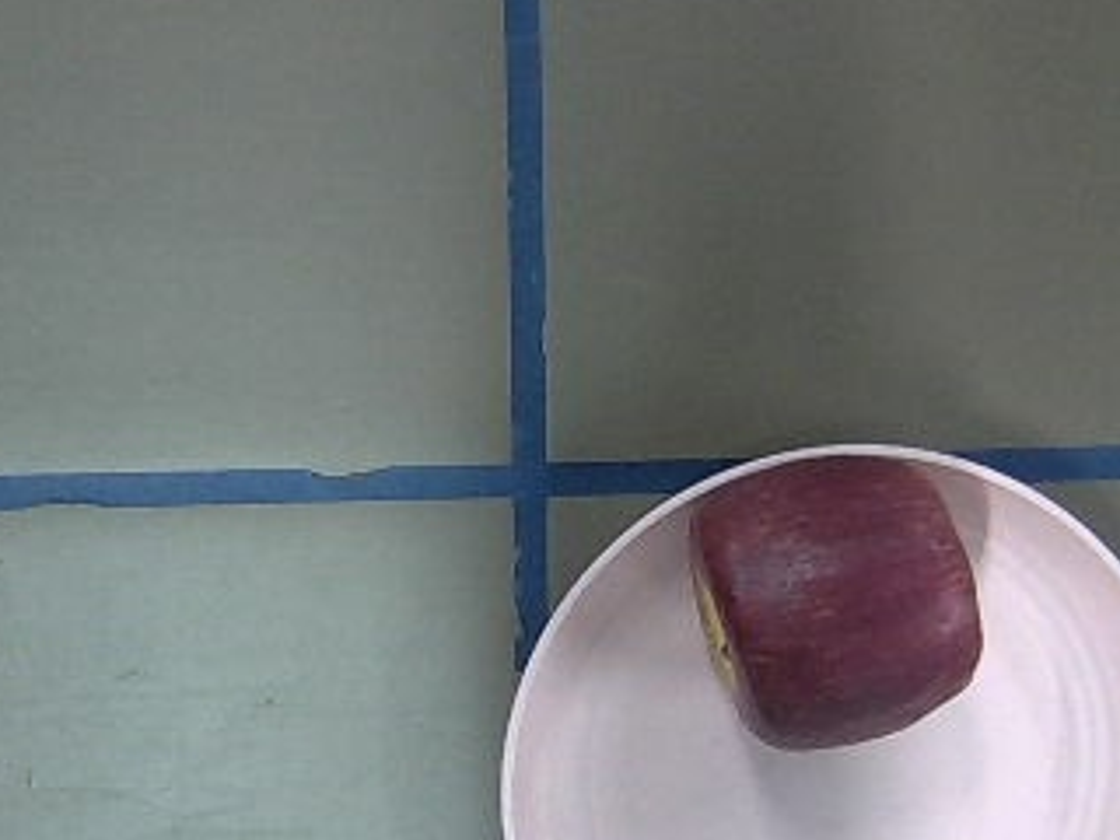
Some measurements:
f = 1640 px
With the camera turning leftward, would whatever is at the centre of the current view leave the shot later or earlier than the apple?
Later.

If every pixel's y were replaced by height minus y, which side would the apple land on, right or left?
Right.

